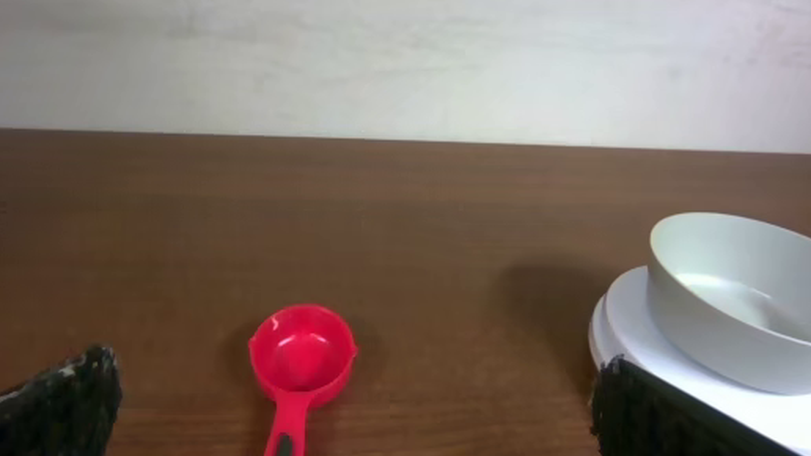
Looking at this frame, how far are the fingertips from the bowl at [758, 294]?
A: 344 millimeters
B: 633 millimeters
C: 2141 millimeters
D: 1164 millimeters
A
How far apart are the fingertips and the red scoop?
A: 132 millimeters
B: 220 millimeters
B
